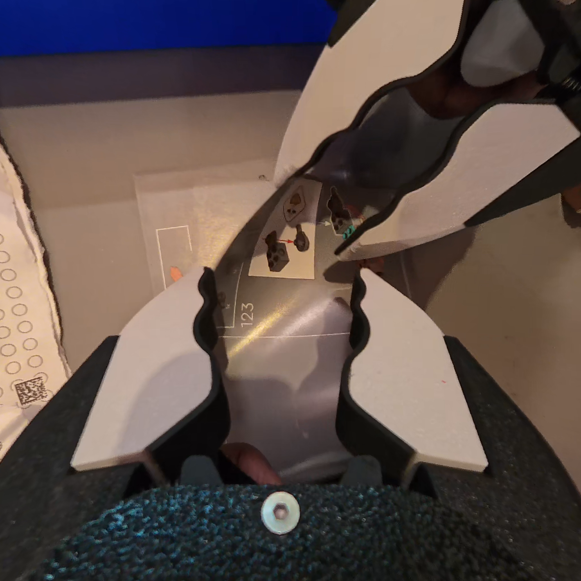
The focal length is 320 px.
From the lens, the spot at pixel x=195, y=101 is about 190 mm away.
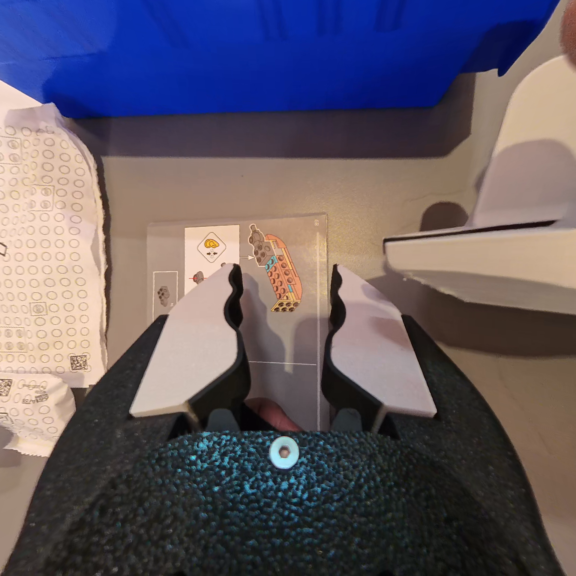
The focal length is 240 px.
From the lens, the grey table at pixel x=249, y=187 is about 162 mm away.
